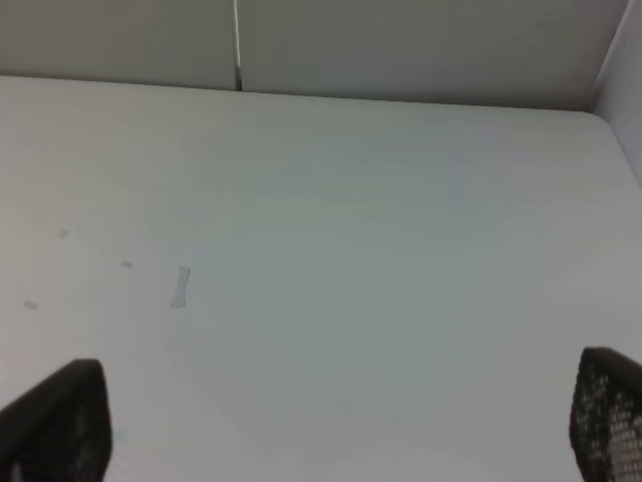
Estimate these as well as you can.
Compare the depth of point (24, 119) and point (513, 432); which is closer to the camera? Point (513, 432).
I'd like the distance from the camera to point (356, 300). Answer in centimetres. Approximately 48.5 centimeters.
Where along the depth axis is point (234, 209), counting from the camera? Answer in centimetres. Approximately 55.7 centimeters.
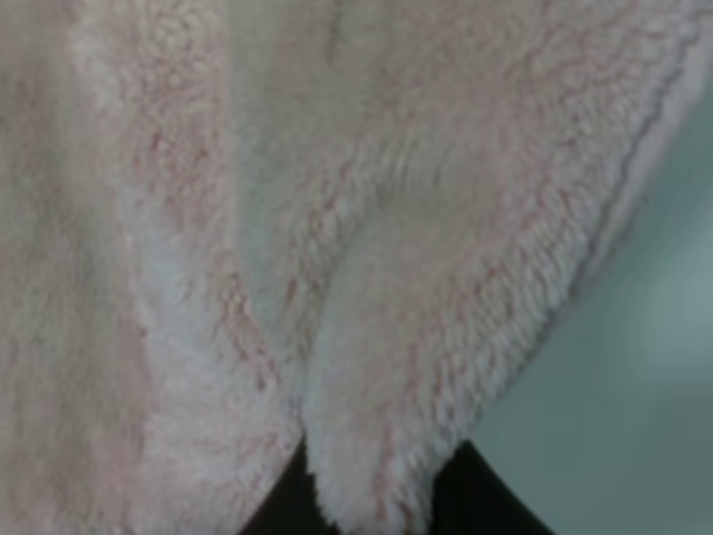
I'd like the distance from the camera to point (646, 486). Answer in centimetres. Approximately 22.3 centimeters.
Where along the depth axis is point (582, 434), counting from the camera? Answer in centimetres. Approximately 21.7 centimeters.
